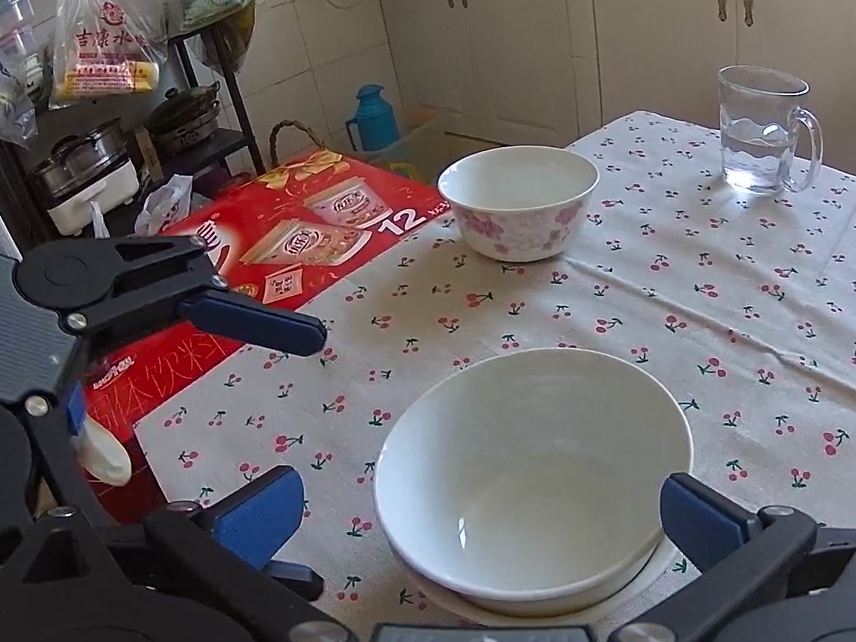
How wide is the bowl near (512, 226), so I know how far to open the claw?
[A] 0.088 m
[B] 0.050 m
[C] 0.156 m
[A] 0.088 m

Depth to the bowl near (512, 226), please.
[A] 0.347 m
[B] 0.761 m
[A] 0.347 m

What is the distance between the camera and the cherry-print cloth?
[A] 1.330 m
[B] 0.287 m
[C] 0.618 m
[B] 0.287 m

Kindly provide the distance between the cherry-print cloth near (824, 357) and the bowl near (512, 226).
[A] 0.073 m
[B] 0.124 m
[C] 0.356 m
[D] 0.210 m
[D] 0.210 m

